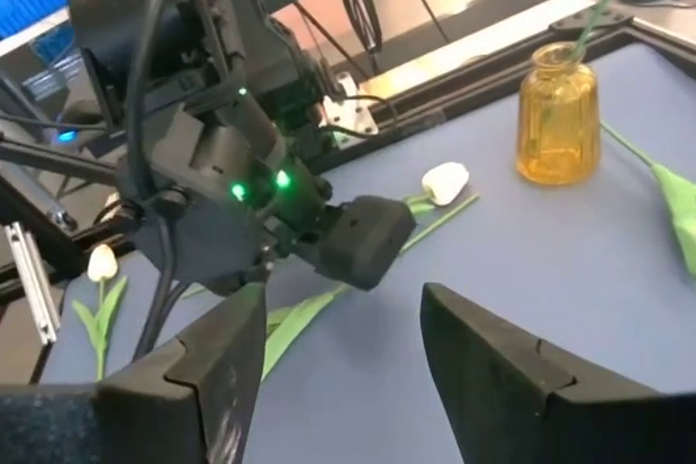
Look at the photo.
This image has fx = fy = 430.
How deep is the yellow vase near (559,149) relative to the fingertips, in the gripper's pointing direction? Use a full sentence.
Depth-wise, along the approach, the yellow vase near (559,149) lies in front of the fingers by 10 in.

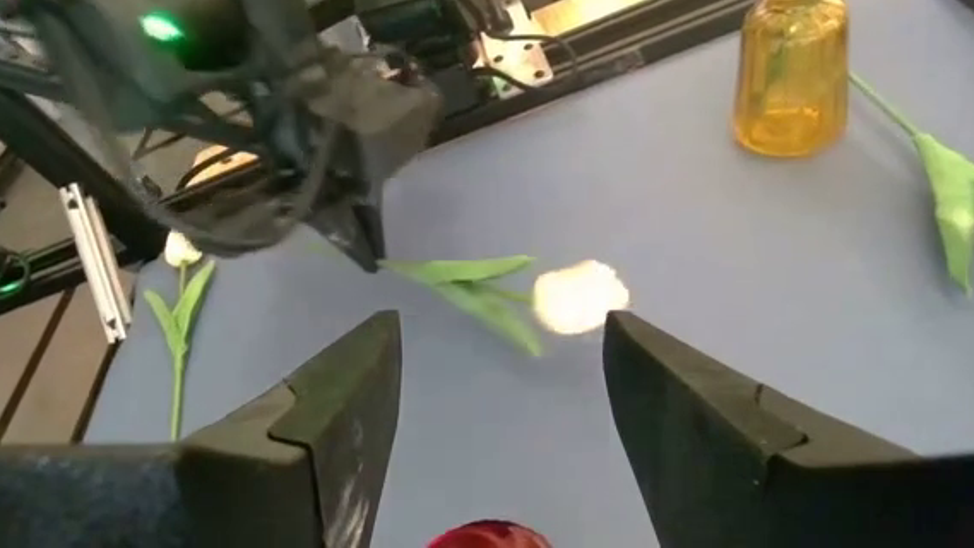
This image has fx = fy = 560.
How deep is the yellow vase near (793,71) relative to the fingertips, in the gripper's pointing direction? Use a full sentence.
Depth-wise, along the approach, the yellow vase near (793,71) lies in front of the fingers by 10 in.

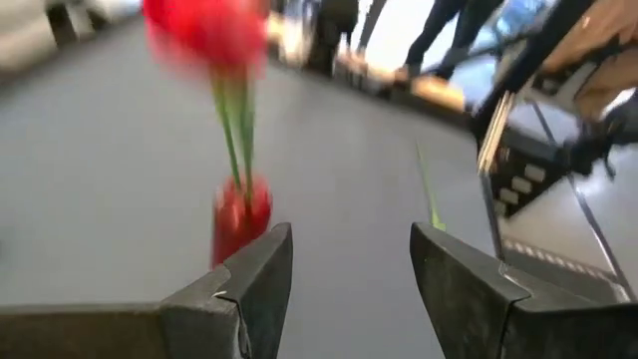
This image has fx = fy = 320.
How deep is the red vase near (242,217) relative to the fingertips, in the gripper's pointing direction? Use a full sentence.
Depth-wise, along the approach, the red vase near (242,217) lies in front of the fingers by 6 in.

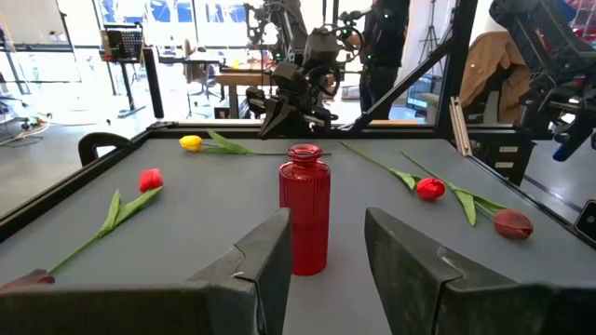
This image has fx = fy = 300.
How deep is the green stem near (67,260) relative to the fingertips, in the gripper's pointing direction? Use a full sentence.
Depth-wise, along the approach, the green stem near (67,260) lies in front of the fingers by 7 in.

